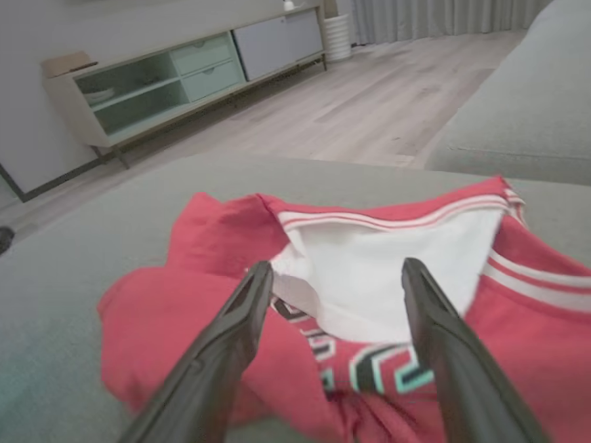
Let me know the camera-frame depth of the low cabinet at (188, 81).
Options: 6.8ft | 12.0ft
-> 6.8ft
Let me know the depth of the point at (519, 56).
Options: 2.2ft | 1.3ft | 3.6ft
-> 2.2ft
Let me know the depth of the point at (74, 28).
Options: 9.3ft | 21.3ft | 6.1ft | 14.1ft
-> 6.1ft
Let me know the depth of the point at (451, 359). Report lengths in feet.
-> 0.2ft
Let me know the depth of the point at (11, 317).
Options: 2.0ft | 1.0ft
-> 1.0ft
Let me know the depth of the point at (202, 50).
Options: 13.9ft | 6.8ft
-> 6.8ft
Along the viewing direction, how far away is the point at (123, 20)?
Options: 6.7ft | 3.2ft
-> 6.7ft
